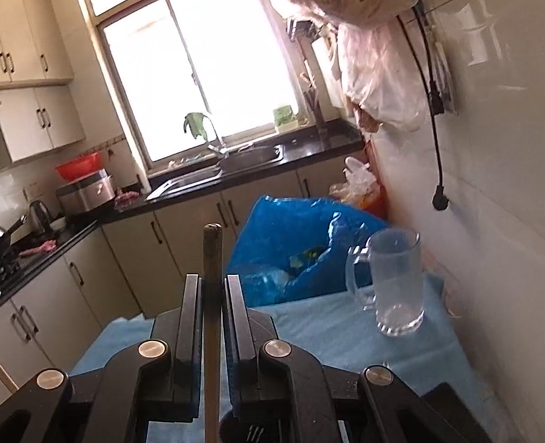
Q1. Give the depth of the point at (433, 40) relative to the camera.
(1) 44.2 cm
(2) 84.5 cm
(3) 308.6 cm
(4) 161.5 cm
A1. 1

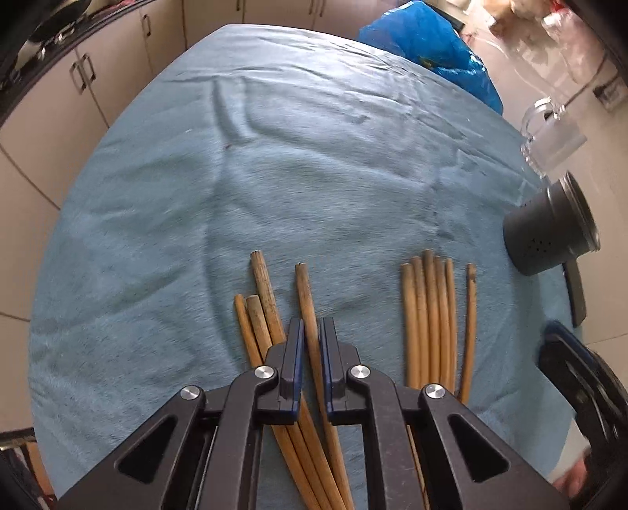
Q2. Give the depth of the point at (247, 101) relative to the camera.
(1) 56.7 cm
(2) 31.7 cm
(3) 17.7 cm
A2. 3

